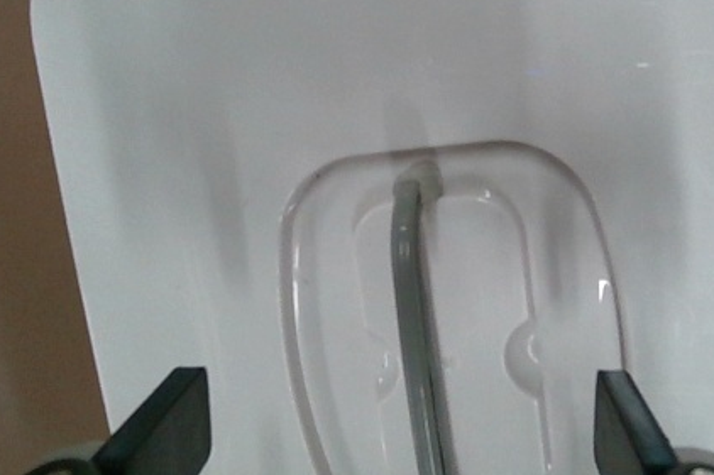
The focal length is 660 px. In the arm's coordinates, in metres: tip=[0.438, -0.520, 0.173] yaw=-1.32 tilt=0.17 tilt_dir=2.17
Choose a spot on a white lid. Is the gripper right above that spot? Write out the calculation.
White lid: pixel (455, 68)
Going straight down, the gripper lands at: (419, 365)
Gap right in the picture ≈ 0.012 m
Gap up in the picture ≈ 0.084 m
Picture right, in the arm's axes = (cos(yaw), sin(yaw)) = (cos(-1.32), sin(-1.32)) = (0.248, -0.969)
Picture up, in the arm's axes = (-sin(yaw), cos(yaw)) = (0.969, 0.248)
Move = gap right · picture right + gap up · picture up = 0.012 · (0.248, -0.969) + 0.084 · (0.969, 0.248) = (0.084, 0.009) m
New position = tip + move = (0.438, -0.520) + (0.084, 0.009) = (0.522, -0.511) m
Length of the move = √(0.084² + 0.009²) = 0.084 m
Lined up (within 0.02 m)? 0.084 ≥ 0.02, so no
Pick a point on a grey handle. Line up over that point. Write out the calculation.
Grey handle: pixel (423, 372)
Going straight down, the gripper lands at: (419, 365)
Gap right in the picture ≈ 0.000 m
Gap up in the picture ≈ -0.002 m
Picture right, in the arm's axes = (cos(yaw), sin(yaw)) = (cos(-1.32), sin(-1.32)) = (0.248, -0.969)
Picture up, in the arm's axes = (-sin(yaw), cos(yaw)) = (0.969, 0.248)
Move = gap right · picture right + gap up · picture up = 0.000 · (0.248, -0.969) + (-0.002) · (0.969, 0.248) = (-0.002, 0.000) m
New position = tip + move = (0.438, -0.520) + (-0.002, 0.000) = (0.436, -0.520) m
Length of the move = √((-0.002)² + 0.000²) = 0.002 m
Lined up before the move (within 0.02 m)? 0.002 < 0.02, so yes
